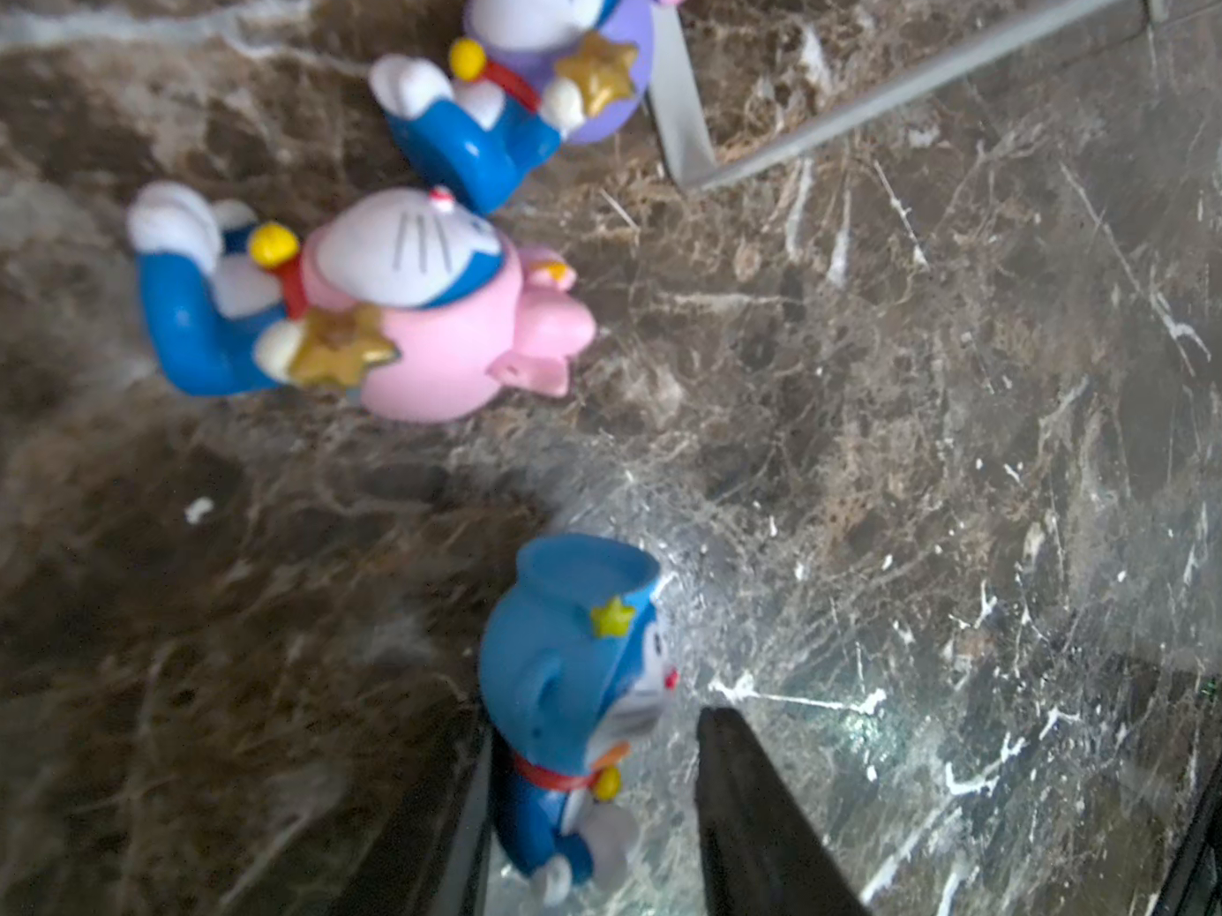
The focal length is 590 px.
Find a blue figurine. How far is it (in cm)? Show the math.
Location: (573, 664)
Endpoints: (495, 725), (665, 709)
Apparent size = sqrt((665 - 495)**2 + (725 - 709)**2) = 171 px
Real size ~ 2.4 cm
Distance from the camera = focal length * real size / apparent size = 590 * 2.4 / 171 = 8.3 cm
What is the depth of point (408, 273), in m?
0.07
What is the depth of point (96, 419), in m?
0.07
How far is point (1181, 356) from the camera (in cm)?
27.4
